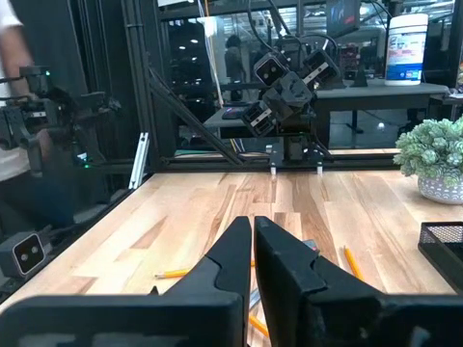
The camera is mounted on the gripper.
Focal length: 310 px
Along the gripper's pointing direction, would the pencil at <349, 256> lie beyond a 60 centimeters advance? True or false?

false

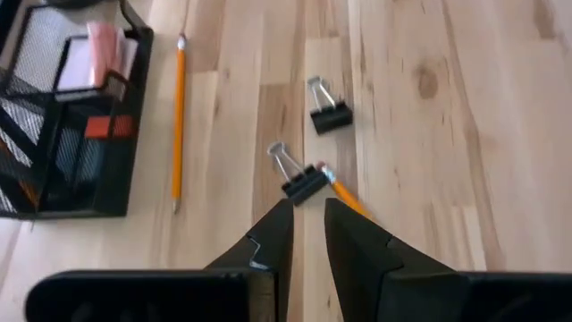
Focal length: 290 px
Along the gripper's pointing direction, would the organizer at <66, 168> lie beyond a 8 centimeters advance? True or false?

true

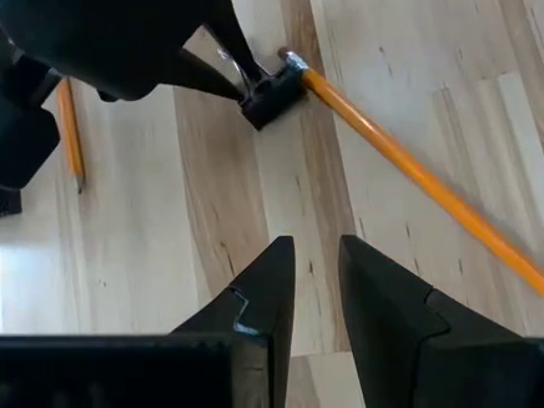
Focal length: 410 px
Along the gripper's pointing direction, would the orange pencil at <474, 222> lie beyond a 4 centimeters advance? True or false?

true

